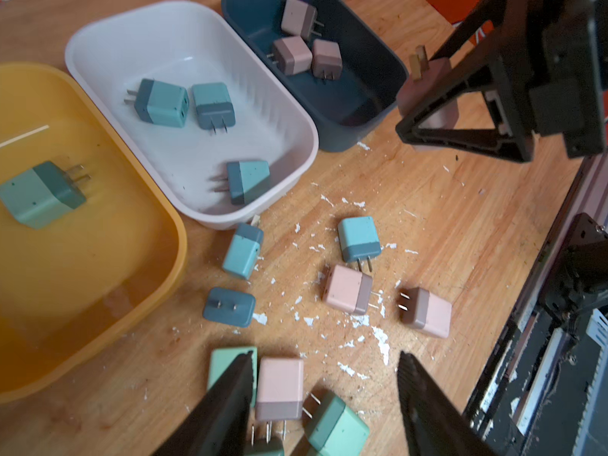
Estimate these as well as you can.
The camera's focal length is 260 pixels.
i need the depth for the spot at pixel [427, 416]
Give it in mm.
about 68 millimetres
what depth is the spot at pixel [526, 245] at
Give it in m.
about 0.359 metres
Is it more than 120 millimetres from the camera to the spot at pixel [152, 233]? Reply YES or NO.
YES
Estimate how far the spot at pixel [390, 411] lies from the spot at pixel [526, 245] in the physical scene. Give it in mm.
about 302 millimetres
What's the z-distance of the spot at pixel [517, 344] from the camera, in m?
about 0.314 metres
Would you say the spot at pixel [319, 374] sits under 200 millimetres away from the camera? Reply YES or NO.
NO
